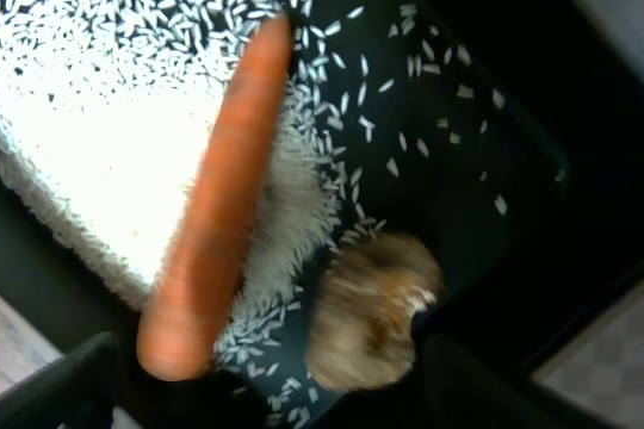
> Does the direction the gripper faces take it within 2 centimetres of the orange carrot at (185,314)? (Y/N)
N
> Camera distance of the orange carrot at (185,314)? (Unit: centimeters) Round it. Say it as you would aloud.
thirteen centimetres
